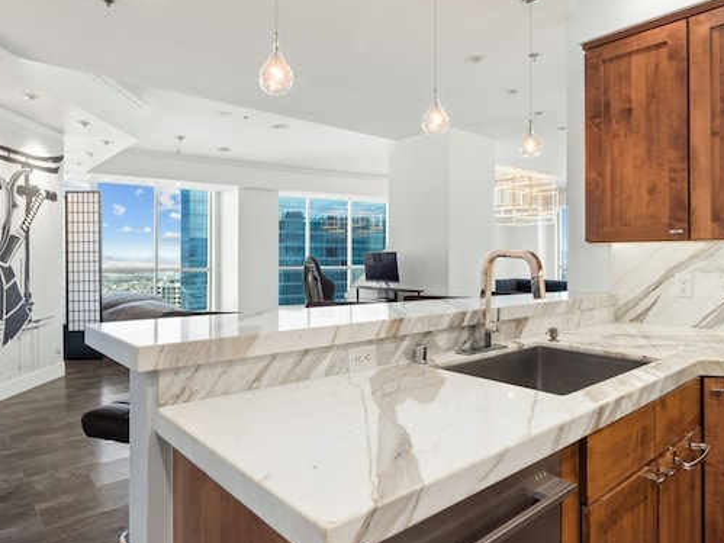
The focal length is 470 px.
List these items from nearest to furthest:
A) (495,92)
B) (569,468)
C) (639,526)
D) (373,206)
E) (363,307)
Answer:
1. (569,468)
2. (639,526)
3. (363,307)
4. (495,92)
5. (373,206)

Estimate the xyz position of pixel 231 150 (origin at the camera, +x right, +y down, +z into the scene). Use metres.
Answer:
(-2.08, -1.92, 7.27)

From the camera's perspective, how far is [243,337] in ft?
3.86

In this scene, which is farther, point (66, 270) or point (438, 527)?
point (66, 270)

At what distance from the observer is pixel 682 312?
2445 mm

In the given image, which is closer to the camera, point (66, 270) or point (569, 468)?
point (569, 468)

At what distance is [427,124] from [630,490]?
2235 millimetres

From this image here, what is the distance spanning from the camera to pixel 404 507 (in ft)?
2.34

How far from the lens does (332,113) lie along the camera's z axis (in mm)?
5015

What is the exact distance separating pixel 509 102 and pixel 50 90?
427 centimetres

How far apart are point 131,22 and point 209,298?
6.55 m

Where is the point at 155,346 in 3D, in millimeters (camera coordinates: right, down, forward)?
(-468, 169, 1029)

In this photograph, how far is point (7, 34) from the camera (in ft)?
9.73

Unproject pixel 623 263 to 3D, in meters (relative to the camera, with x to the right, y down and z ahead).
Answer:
(1.37, -0.04, 2.61)

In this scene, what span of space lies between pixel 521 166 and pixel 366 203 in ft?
12.7

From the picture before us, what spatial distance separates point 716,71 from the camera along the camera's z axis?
2050mm

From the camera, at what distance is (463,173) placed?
19.8ft

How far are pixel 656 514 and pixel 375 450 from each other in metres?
1.08

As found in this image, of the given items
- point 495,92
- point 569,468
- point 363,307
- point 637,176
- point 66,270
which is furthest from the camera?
point 66,270

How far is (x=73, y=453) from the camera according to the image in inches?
117

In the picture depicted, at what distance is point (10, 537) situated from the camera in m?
2.06

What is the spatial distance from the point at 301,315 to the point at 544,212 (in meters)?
7.60

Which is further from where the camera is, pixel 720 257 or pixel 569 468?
pixel 720 257
